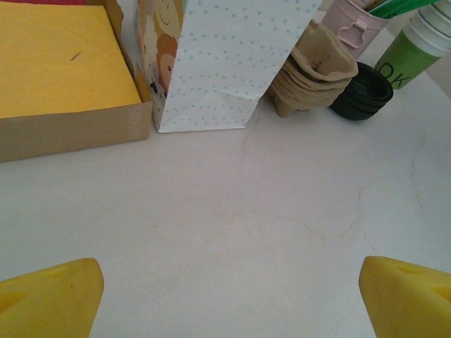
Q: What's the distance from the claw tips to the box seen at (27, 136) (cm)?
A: About 22.5cm from the box seen at (27, 136).
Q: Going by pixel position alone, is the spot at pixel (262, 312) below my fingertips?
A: Yes.
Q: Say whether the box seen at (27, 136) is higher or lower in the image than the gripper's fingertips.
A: In the image, the box seen at (27, 136) appears higher than the gripper's fingertips.
